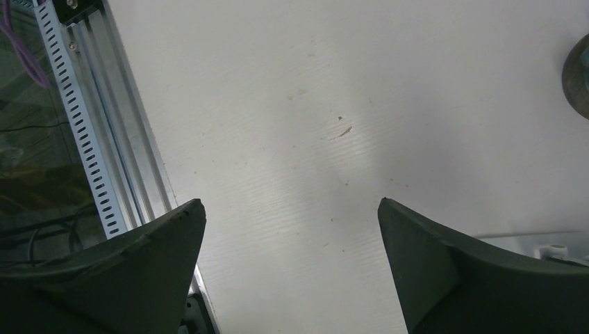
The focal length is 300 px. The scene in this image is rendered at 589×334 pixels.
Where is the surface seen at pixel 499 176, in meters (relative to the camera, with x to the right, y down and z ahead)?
(0.201, 0.007, 0.292)

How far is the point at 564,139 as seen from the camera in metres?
0.277

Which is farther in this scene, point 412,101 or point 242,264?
point 242,264

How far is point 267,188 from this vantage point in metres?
0.354

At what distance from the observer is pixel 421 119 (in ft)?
1.011

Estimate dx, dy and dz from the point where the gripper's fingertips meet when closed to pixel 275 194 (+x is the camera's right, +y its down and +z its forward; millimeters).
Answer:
(-22, 11, 202)

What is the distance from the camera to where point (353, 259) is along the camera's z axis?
13.08 inches

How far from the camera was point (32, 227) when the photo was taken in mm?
1208

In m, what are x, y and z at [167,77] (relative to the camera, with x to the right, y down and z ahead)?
(-0.163, -0.118, 0.383)

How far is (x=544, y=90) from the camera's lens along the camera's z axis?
28.0cm

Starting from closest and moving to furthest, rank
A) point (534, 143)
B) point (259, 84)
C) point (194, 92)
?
point (534, 143)
point (259, 84)
point (194, 92)

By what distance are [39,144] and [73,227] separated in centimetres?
60.6

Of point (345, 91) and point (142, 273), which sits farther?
point (345, 91)

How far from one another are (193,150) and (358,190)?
0.208 metres

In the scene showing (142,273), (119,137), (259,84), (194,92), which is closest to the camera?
(142,273)

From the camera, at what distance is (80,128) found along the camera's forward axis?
0.425 metres

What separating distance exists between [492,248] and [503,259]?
0.036ft

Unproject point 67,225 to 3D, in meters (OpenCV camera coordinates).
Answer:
(-0.960, 0.233, 1.250)

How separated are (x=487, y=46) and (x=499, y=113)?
0.217ft

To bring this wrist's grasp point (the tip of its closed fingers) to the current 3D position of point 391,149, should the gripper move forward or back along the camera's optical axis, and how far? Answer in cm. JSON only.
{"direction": "forward", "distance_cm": 16.7}

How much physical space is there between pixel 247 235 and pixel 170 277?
25.9 centimetres

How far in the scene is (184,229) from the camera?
121 mm

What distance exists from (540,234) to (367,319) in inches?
7.54

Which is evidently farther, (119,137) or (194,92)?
(119,137)

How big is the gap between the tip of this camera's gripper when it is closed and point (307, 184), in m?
0.193

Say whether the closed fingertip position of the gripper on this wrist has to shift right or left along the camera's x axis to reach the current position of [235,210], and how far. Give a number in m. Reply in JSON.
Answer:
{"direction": "left", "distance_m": 0.071}

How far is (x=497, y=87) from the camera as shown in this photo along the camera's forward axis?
0.949 feet
